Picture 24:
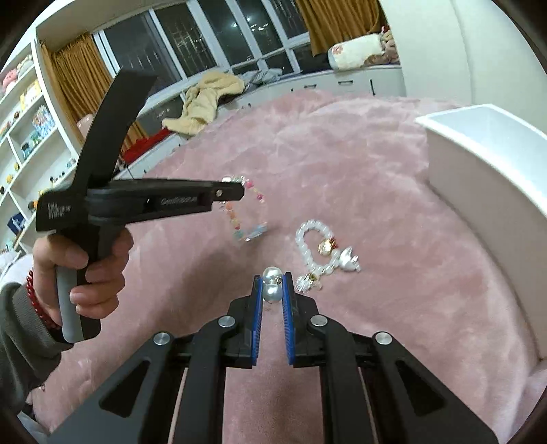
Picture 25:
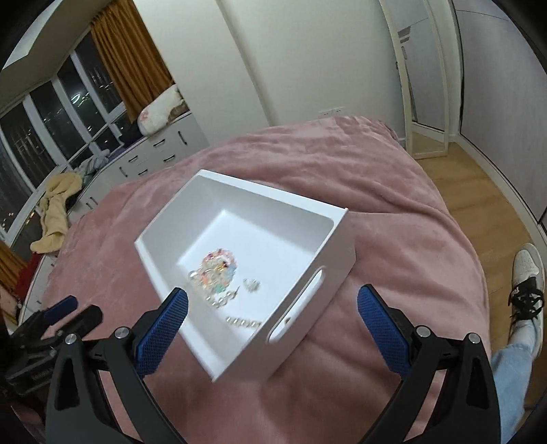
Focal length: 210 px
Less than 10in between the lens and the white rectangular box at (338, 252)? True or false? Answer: True.
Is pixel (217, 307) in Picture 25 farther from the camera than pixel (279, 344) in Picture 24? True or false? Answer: True.
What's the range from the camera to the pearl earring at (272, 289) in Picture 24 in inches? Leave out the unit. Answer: 5
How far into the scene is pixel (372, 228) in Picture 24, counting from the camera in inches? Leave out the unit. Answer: 9
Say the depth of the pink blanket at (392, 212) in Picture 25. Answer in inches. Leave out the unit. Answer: 10
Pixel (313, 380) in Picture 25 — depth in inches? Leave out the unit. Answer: 7
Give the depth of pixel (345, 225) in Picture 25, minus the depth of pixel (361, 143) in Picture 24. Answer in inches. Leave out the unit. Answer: -6
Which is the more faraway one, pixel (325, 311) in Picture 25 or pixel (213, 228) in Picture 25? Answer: pixel (213, 228) in Picture 25
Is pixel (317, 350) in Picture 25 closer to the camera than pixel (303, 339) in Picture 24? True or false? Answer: False.
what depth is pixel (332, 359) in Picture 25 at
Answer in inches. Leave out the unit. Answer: 7
